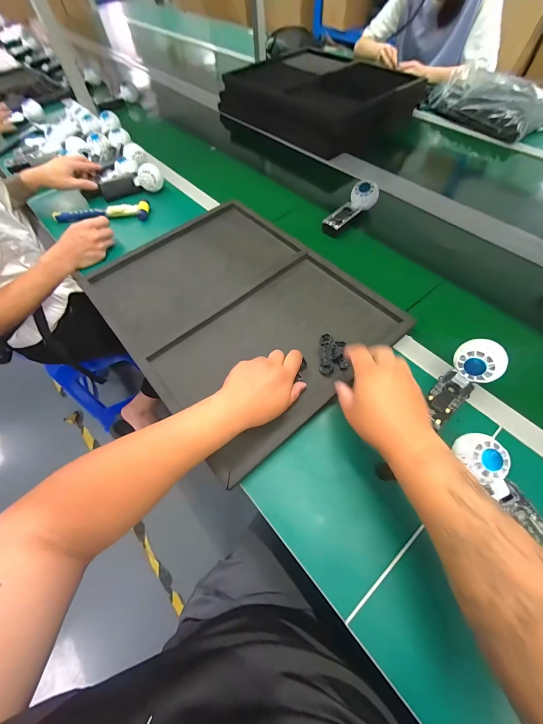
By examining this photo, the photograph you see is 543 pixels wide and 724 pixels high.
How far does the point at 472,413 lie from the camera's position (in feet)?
1.480

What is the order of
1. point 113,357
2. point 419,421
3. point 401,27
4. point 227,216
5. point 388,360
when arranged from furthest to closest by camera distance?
1. point 401,27
2. point 113,357
3. point 227,216
4. point 388,360
5. point 419,421

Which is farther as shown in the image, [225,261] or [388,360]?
[225,261]

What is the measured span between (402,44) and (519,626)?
1911mm

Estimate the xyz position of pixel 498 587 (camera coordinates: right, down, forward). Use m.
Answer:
(0.181, 0.181, 0.231)

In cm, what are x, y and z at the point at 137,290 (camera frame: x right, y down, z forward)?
(-27.4, -14.6, 59.3)

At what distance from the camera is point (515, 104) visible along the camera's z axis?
86.8cm

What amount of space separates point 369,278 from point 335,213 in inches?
7.41

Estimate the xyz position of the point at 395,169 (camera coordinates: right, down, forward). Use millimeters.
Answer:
(620, -957, 1442)

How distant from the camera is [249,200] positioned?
1.227 meters

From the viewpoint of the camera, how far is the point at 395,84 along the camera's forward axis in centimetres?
94.6

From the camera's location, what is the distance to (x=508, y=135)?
2.830 feet

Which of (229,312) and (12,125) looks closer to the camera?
(229,312)

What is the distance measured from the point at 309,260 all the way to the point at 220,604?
64.8cm

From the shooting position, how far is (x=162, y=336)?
0.552m

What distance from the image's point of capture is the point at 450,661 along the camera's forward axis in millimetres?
395

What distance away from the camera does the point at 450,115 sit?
38.33 inches

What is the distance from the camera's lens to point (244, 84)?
1.004 m

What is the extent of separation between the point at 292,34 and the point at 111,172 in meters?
1.227

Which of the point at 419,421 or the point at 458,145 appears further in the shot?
the point at 458,145

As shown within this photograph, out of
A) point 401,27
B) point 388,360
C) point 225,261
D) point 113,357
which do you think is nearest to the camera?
point 388,360

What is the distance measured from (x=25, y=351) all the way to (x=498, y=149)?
148.7 centimetres

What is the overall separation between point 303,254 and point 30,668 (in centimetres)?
67.6
